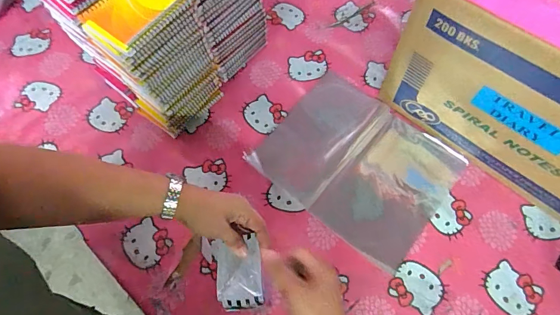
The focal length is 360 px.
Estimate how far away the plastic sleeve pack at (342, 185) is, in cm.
66.1
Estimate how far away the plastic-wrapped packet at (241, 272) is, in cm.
47.0
